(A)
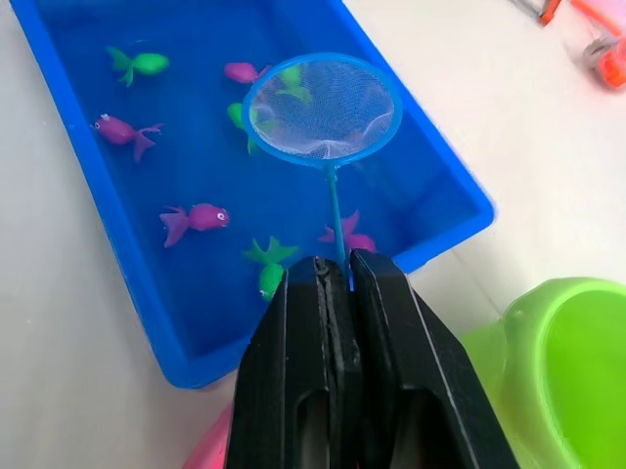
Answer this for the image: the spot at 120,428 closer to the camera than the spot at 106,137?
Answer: yes
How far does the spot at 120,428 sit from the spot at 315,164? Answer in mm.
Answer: It comes to 180 mm.
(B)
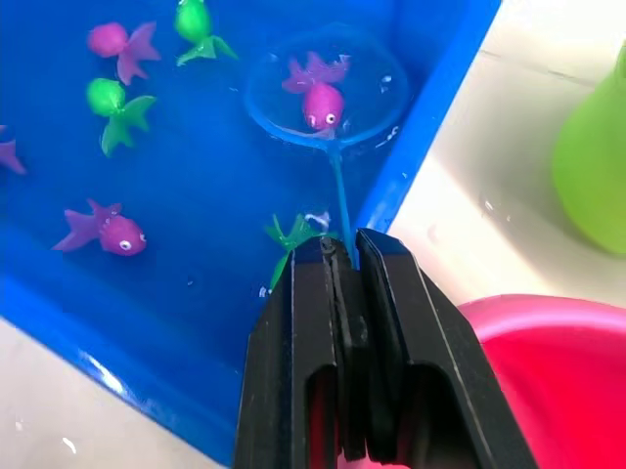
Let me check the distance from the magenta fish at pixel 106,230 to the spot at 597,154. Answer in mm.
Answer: Approximately 214 mm.
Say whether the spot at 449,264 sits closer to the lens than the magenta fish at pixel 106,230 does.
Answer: no
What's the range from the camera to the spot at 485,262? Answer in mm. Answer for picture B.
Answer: It's 192 mm away.
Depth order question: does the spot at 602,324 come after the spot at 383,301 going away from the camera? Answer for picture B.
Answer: yes
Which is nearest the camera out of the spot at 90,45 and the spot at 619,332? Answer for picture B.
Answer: I'd say the spot at 619,332.
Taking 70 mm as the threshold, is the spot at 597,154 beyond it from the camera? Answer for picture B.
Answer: yes
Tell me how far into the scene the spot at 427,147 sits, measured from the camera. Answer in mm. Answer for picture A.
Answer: Close to 263 mm.
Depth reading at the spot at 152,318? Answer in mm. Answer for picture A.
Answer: Roughly 180 mm.
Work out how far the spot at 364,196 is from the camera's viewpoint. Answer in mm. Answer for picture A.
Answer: The spot at 364,196 sits about 285 mm away.
